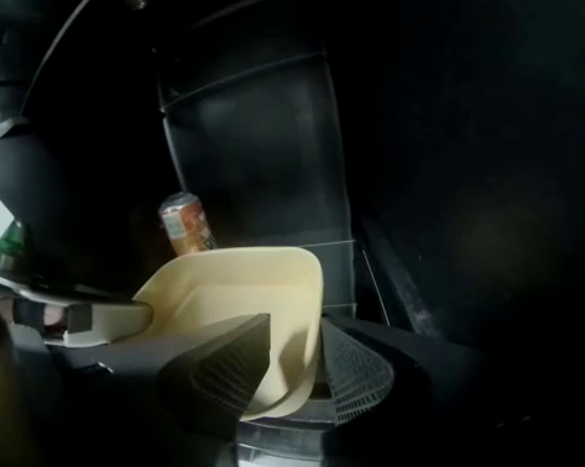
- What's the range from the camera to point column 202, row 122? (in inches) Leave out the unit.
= 12.3
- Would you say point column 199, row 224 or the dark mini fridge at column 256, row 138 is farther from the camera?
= dark mini fridge at column 256, row 138
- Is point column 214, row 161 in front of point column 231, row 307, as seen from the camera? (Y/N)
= N
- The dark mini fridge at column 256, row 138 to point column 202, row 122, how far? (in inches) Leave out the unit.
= 4.6
